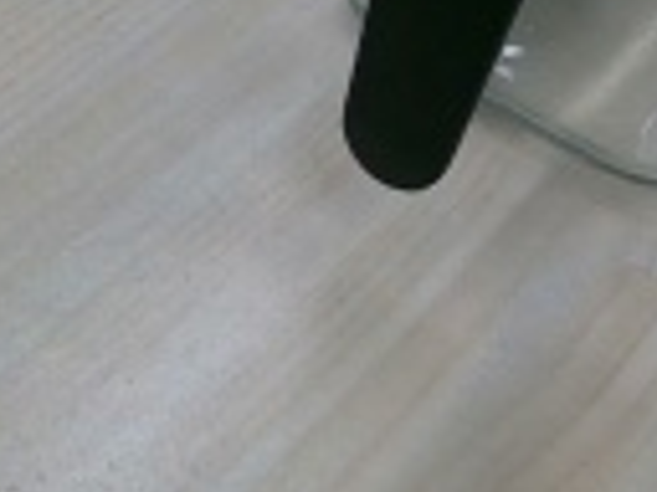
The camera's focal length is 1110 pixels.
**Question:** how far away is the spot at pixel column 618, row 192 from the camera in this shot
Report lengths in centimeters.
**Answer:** 17.5 cm

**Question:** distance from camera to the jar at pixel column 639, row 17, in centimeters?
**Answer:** 16.5 cm

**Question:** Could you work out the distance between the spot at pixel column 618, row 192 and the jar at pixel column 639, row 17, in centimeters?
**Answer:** 2.7 cm

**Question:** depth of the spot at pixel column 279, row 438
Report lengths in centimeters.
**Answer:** 14.3 cm

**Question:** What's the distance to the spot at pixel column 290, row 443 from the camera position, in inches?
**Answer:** 5.6 in

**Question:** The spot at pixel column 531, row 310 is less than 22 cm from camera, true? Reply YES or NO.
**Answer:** YES

